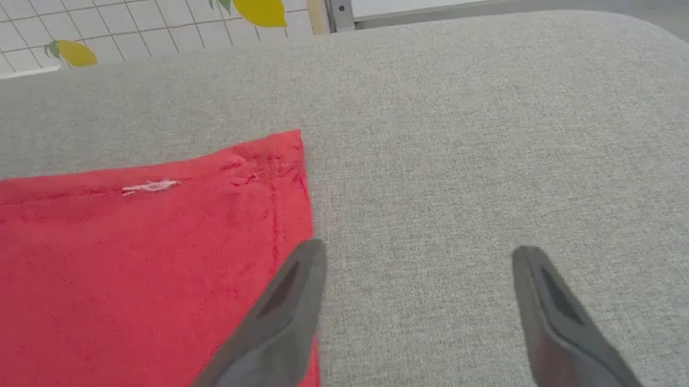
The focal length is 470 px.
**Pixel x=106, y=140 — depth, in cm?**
29.6

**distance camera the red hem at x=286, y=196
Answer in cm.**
23.3

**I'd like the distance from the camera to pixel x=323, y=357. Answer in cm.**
17.3

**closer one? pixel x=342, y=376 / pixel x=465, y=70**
pixel x=342, y=376

